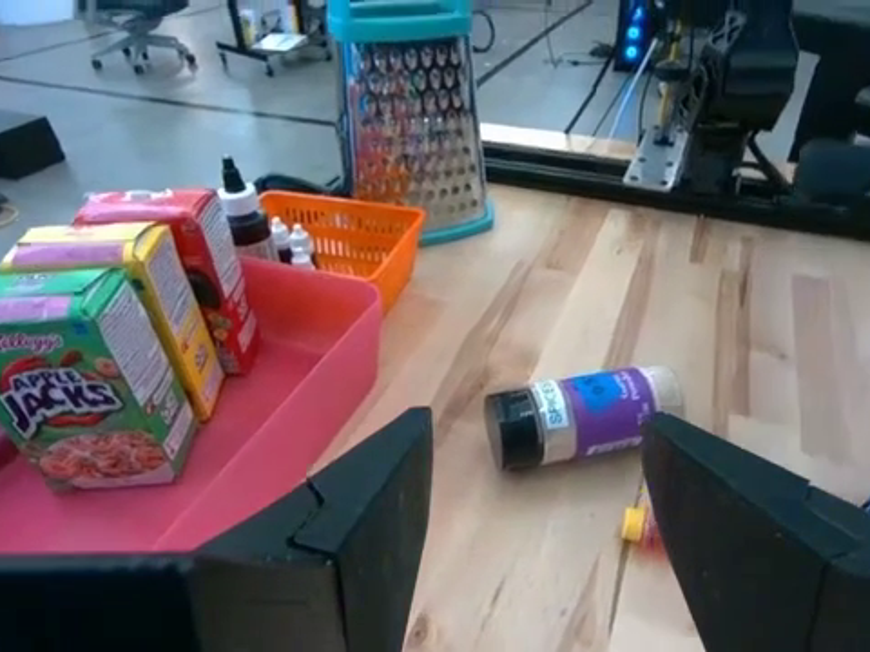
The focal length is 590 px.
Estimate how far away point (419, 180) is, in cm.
53.1
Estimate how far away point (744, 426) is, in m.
0.37
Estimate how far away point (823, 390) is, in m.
0.40
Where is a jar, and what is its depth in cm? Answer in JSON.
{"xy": [580, 415], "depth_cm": 32.5}
